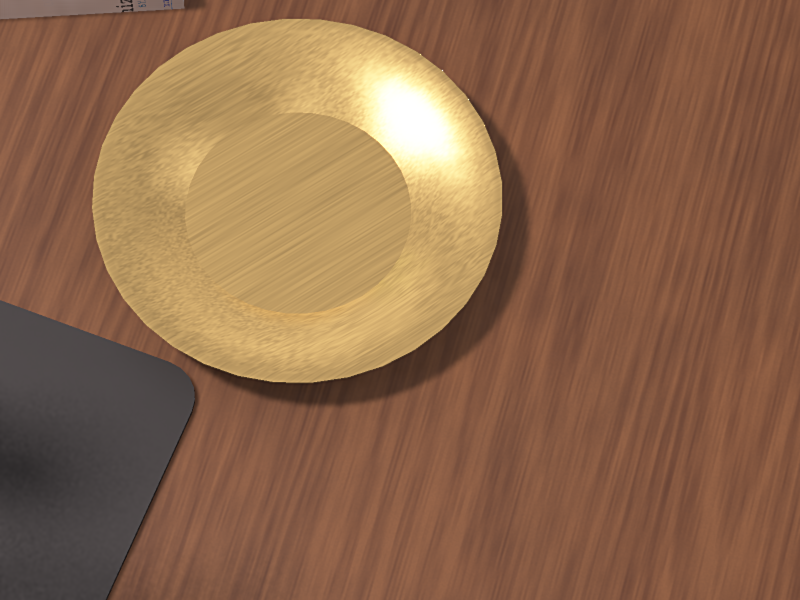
distance from the plate seen at 297,200 to pixel 223,88 is roughly 0.050 m
Measured point to point, pixel 368,313 and pixel 375,94 are 0.086 m apart.
The photo places pixel 375,94 at a depth of 0.976 m.
The camera depth at the plate seen at 297,200 is 0.964 m.
The distance of pixel 249,180 from pixel 218,58 is about 0.046 m.
